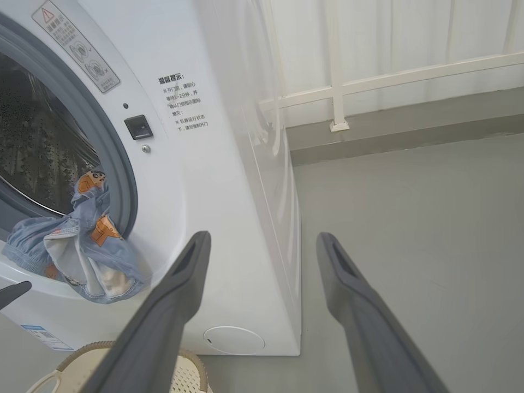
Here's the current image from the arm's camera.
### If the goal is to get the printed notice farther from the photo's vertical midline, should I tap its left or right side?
right

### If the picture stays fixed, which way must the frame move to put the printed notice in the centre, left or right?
left

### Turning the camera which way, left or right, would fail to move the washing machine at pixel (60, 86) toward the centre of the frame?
right

